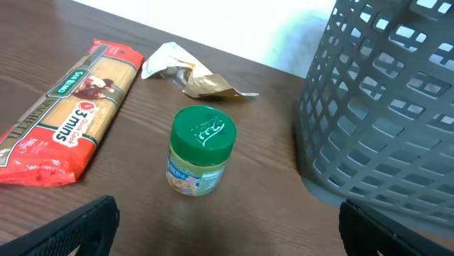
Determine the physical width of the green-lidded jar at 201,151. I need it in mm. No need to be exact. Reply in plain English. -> Approximately 60 mm.
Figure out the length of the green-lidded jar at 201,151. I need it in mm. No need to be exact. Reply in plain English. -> Around 101 mm, longest side.
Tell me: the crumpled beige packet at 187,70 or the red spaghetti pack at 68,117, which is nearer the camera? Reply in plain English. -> The red spaghetti pack is nearer the lens.
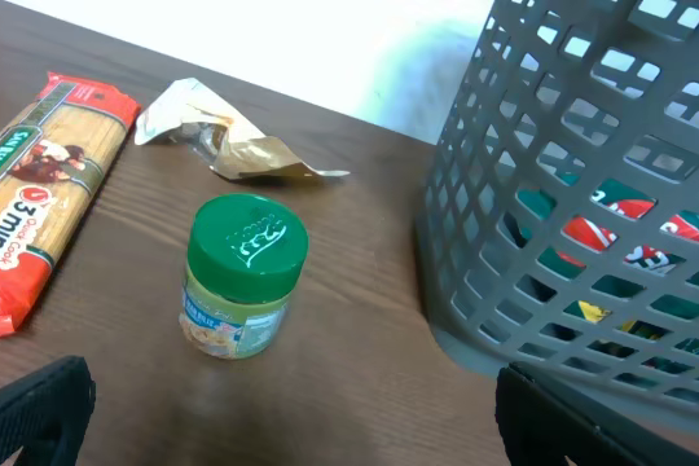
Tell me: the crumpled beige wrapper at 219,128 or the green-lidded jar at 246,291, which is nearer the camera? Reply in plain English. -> The green-lidded jar is nearer the lens.
